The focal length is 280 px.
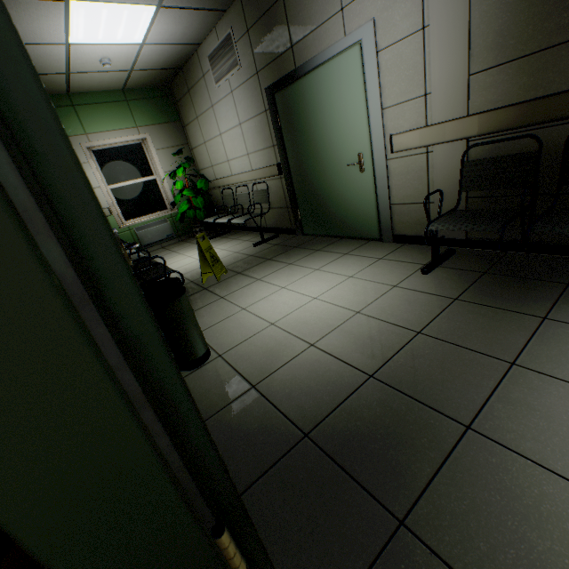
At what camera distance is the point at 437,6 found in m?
2.25

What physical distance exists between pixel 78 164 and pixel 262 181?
4.98 meters

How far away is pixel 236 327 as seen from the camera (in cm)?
248

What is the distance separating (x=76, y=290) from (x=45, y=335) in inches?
3.2

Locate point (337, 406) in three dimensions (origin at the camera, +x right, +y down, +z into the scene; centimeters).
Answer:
(27, 63, 148)

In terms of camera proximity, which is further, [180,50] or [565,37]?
[180,50]

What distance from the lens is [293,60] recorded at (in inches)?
139

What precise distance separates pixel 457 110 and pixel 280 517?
310cm

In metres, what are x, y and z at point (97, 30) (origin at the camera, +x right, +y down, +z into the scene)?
(-2.45, -3.33, 3.73)

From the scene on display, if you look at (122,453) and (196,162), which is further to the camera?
(196,162)

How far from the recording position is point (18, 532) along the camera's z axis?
41 centimetres

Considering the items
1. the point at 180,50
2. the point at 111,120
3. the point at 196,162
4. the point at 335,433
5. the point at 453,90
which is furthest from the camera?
the point at 196,162

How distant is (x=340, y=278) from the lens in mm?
2900

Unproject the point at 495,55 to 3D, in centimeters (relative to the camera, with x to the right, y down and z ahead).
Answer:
(158, -171, 212)

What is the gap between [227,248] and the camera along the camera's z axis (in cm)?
527

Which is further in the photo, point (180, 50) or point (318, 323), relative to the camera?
point (180, 50)

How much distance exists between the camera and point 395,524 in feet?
3.20

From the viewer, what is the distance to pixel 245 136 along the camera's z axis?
16.3 feet

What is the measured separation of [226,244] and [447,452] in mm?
4976

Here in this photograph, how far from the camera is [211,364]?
2.07 meters

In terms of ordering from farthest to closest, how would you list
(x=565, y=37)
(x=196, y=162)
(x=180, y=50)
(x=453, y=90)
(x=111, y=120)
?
1. (x=196, y=162)
2. (x=111, y=120)
3. (x=180, y=50)
4. (x=453, y=90)
5. (x=565, y=37)

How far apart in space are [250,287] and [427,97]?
2510 millimetres

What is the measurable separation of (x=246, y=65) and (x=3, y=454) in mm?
5178
